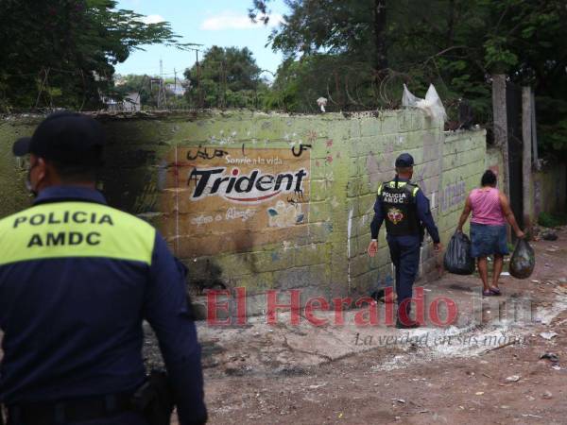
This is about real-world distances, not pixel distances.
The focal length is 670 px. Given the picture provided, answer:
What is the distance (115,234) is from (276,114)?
4.61 m

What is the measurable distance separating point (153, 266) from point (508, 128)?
39.0 ft

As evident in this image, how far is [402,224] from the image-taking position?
21.2 feet

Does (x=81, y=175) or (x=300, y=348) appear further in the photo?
(x=300, y=348)

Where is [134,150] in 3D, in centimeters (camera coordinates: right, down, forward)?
(-127, -53, 568)

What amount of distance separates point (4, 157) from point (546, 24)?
12723 millimetres

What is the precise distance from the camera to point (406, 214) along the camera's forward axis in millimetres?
6434

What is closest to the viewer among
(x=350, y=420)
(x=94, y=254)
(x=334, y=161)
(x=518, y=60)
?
(x=94, y=254)

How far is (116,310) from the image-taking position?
1.95m

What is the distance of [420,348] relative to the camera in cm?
616

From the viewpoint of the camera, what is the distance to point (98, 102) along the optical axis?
908cm

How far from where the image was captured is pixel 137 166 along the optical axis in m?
5.70

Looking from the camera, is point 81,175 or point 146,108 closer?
point 81,175

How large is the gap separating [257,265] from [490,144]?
7155 millimetres

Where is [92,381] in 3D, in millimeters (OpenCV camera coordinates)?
(-550, 485, 1919)

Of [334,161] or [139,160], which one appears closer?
[139,160]

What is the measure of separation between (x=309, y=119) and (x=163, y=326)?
4.78m

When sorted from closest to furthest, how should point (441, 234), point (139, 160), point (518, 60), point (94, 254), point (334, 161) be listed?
point (94, 254) < point (139, 160) < point (334, 161) < point (441, 234) < point (518, 60)

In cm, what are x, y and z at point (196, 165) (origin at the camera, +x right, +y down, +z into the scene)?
(-79, -42, 600)

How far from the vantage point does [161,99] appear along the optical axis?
6.10m

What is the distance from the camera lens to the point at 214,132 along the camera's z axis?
19.9 ft

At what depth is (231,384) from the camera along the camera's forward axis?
507cm

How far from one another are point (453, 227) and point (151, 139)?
5.39m
